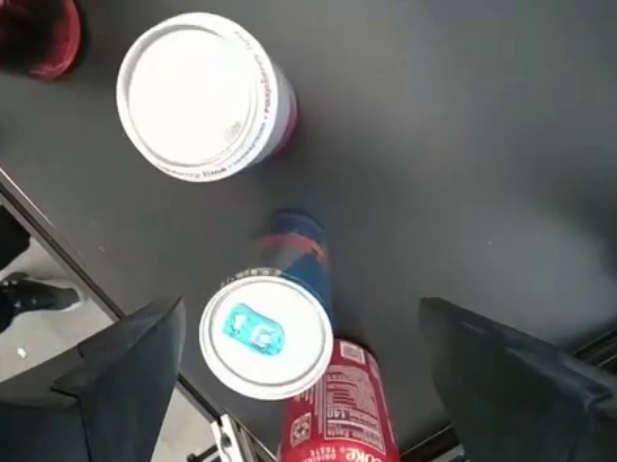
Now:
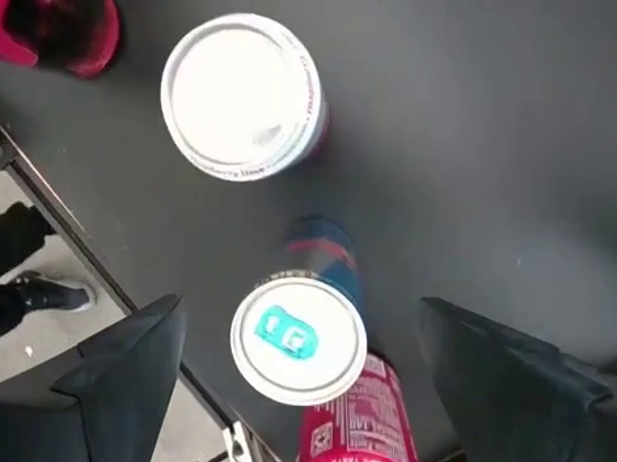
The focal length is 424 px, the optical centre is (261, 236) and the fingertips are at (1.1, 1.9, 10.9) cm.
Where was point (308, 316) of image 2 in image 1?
[274, 313]
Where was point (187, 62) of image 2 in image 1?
[143, 64]
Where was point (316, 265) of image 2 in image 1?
[284, 261]
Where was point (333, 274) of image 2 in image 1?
[299, 270]
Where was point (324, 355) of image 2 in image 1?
[292, 350]
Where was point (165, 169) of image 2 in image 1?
[132, 171]
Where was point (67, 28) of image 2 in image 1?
[24, 32]
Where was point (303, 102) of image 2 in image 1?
[259, 101]
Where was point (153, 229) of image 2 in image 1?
[127, 230]
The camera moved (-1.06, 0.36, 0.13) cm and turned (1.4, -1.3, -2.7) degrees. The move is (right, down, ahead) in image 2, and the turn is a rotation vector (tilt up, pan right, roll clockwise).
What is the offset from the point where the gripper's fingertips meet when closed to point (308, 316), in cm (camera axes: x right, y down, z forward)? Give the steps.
Same point in image 1: (274, 313)
Lens distortion: small
Corrected for the turn = (274, 313) rotated by (-1.4, 1.3, 2.7) degrees = (280, 325)
Disparity in x = 280 − 308 = -28 px
Pixels from centre = 280 − 261 = 19 px
Depth = (focal length × move right − pixels from centre × move ahead) ÷ disparity = (424 × (-1.06) − 19 × 0.13) ÷ (-28) = (-449.44 − 2.47) ÷ (-28) = -451.91 ÷ (-28) = 16.1 cm
Right of the camera = (x − centre x) × depth ÷ focal length = (308 − 261) × 16.1 ÷ 424 = 1.8 cm
Down from the camera = (y − centre y) × depth ÷ focal length = (316 − 236) × 16.1 ÷ 424 = 3.0 cm
Offset = (right, down, depth) − fingertips = (1.8, 3.0, 16.1) − (1.1, 1.9, 10.9) = (0.7, 1.1, 5.2) cm
Between the fingers? no
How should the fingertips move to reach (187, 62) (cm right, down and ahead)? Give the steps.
Same point in image 1: (143, 64)
Lens distortion: small
Corrected for the turn = (143, 64) rotated by (-1.4, 1.3, 2.7) degrees = (162, 72)
Disparity in x = 162 − 187 = -25 px
Pixels from centre = 162 − 261 = -99 px
Depth = (focal length × move right − pixels from centre × move ahead) ÷ disparity = (424 × (-1.06) − (-99) × 0.13) ÷ (-25) = (-449.44 − (-12.87)) ÷ (-25) = -436.57 ÷ (-25) = 17.5 cm
Right of the camera = (x − centre x) × depth ÷ focal length = (187 − 261) × 17.5 ÷ 424 = -3.1 cm
Down from the camera = (y − centre y) × depth ÷ focal length = (62 − 236) × 17.5 ÷ 424 = -7.2 cm
Offset = (right, down, depth) − fingertips = (-3.1, -7.2, 17.5) − (1.1, 1.9, 10.9) = (-4.2, -9.1, 6.6) cm
Between the fingers? no
